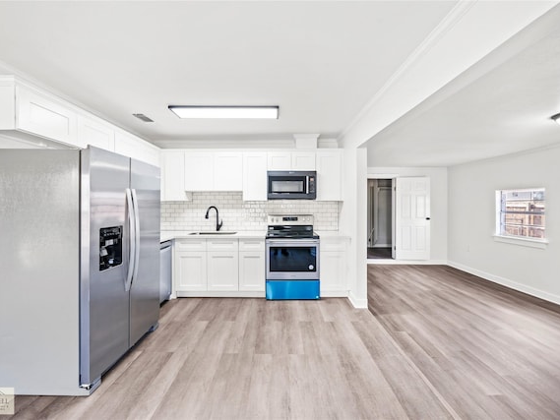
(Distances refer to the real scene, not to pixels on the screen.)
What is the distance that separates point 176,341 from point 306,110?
282 centimetres

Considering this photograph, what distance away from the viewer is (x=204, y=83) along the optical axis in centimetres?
246

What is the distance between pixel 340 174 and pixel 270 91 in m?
1.96

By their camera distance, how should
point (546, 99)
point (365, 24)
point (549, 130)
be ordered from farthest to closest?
1. point (549, 130)
2. point (546, 99)
3. point (365, 24)

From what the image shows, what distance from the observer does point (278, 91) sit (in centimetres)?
263

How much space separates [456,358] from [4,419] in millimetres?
3415

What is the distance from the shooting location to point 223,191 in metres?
4.43

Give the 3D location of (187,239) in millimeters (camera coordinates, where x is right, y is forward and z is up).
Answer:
(-1337, 3988, -428)

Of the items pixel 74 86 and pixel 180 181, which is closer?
pixel 74 86

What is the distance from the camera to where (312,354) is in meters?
2.49

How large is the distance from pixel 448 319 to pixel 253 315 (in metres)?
2.38

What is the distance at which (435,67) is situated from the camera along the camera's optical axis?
174 centimetres

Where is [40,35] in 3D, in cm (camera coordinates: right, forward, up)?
(-154, 178, 112)

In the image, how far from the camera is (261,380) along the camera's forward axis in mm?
2139

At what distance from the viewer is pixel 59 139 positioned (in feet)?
7.44

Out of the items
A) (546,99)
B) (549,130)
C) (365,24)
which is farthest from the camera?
(549,130)

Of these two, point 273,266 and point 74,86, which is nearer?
point 74,86

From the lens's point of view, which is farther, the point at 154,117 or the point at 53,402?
the point at 154,117

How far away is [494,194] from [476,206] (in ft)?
1.51

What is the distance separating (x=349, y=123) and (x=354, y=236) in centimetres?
151

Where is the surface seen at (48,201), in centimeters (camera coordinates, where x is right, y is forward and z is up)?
(-163, 194, 6)

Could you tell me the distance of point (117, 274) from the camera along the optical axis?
7.32 ft

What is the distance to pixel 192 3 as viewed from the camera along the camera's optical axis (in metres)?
1.49
